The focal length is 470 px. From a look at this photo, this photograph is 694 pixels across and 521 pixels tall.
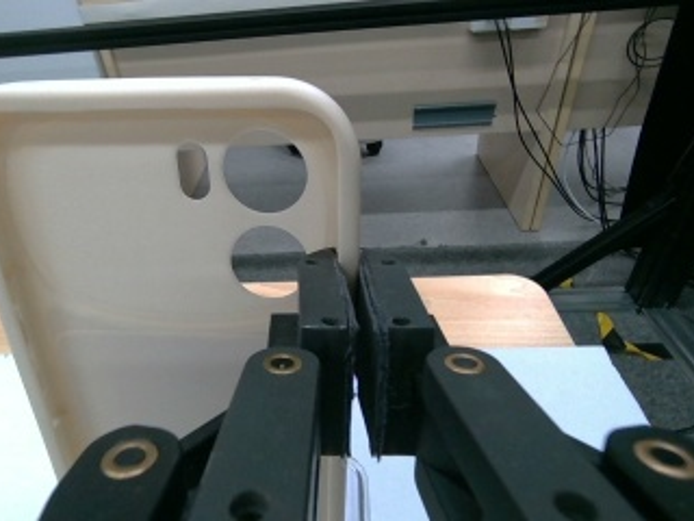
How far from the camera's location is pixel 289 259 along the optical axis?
57.31 inches

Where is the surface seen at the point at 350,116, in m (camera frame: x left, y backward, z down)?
(-0.007, -1.279, -0.390)

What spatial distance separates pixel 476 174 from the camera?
71.02 inches

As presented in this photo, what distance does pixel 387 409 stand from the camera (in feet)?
0.24

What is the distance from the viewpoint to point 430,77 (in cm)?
121.5

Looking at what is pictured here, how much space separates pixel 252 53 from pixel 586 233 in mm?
1098

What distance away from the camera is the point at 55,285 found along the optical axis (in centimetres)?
9.6

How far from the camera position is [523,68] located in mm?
1203

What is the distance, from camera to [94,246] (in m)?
0.09

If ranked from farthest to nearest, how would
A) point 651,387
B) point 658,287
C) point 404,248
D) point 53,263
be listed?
point 404,248 > point 658,287 > point 651,387 > point 53,263

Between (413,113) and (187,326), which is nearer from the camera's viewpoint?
(187,326)

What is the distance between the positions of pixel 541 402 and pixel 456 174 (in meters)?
1.62

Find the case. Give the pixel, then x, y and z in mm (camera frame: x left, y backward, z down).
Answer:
(131, 261), at (45, -94, 0)

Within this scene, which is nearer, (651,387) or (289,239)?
(651,387)

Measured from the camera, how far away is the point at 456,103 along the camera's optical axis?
1257 mm

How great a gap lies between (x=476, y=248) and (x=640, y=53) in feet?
2.03

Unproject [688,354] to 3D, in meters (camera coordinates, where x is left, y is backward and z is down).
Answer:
(-0.750, -1.101, 0.208)

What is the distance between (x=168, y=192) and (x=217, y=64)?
1.24m
